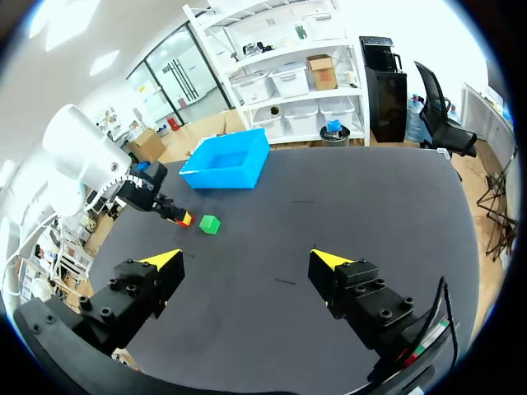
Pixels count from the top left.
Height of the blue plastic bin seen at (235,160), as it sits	7.3 centimetres
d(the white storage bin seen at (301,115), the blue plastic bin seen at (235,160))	109.6 centimetres
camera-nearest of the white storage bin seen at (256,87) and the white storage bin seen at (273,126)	the white storage bin seen at (256,87)
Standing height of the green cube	2.7 centimetres
